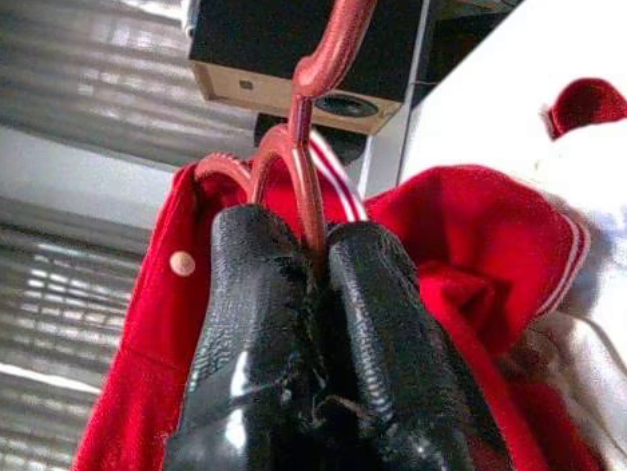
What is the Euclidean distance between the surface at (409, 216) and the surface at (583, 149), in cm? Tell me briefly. As the crow flies, the surface at (409, 216) to the surface at (583, 149) is 7.1 centimetres.
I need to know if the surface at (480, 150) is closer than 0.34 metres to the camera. No
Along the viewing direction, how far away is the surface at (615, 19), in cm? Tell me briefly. From the viewpoint of this photo, the surface at (615, 19) is 29.1 centimetres away.
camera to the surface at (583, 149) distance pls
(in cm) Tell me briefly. The z-distance from the camera to the surface at (583, 149) is 21.3 centimetres.
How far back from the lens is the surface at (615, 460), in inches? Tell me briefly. The z-distance from the camera to the surface at (615, 460) is 7.3 inches.
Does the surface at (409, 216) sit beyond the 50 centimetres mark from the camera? No
